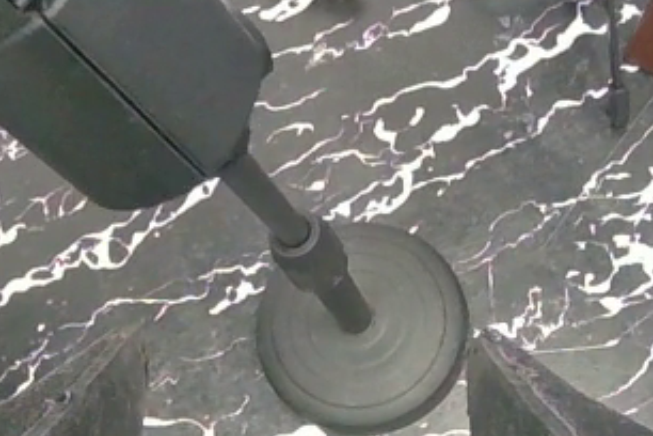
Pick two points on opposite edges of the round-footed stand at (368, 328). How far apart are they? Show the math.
Actual span ≈ 10.9 cm
Edges: (278, 391), (451, 272)
Span in pixels = sqrt((451 - 278)^2 + (391 - 272)^2) = 210 px
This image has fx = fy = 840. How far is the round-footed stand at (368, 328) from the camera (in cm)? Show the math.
Depth = focal length * actual span / span in pixels = 840 * 10.9 / 210 = 43.6 cm
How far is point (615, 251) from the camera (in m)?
0.42
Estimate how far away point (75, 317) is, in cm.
47.3
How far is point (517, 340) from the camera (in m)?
0.42
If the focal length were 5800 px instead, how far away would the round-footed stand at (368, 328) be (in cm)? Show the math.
Depth = focal length * actual span / span in pixels = 5800 * 10.9 / 210 = 301.0 cm
